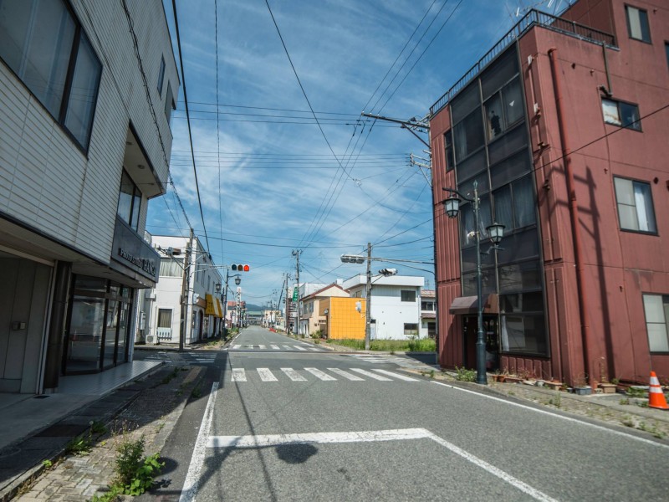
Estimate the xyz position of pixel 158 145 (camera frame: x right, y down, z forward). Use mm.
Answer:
(-6234, -3746, 13875)

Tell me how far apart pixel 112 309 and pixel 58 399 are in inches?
219

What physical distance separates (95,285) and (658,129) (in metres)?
19.1

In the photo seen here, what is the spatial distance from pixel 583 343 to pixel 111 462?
11.1 m

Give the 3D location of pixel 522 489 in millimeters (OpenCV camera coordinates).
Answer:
(1962, 2486, 4094)

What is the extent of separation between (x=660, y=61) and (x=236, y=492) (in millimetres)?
18818

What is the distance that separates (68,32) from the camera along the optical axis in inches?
259

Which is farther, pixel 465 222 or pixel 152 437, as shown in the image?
pixel 465 222

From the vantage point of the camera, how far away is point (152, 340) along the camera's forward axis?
28.4 metres

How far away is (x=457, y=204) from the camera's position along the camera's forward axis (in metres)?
12.8

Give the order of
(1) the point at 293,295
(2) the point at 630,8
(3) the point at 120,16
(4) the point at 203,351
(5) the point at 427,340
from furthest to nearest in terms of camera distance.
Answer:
1. (1) the point at 293,295
2. (5) the point at 427,340
3. (4) the point at 203,351
4. (2) the point at 630,8
5. (3) the point at 120,16

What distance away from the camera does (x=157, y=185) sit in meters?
14.4

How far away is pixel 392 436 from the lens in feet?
19.3

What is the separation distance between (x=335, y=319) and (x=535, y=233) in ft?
115

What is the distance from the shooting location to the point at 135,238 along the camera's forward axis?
12.4 metres

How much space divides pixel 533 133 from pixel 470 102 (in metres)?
4.22

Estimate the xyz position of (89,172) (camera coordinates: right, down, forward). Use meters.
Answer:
(-5.04, -1.61, 8.05)

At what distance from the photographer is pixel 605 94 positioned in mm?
12781

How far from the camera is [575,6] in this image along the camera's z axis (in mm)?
15273

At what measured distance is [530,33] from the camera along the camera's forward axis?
40.8 ft

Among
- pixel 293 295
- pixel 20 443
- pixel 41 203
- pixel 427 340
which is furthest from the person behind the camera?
pixel 293 295

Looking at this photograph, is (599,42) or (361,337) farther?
(361,337)

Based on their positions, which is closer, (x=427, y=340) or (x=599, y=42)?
(x=599, y=42)
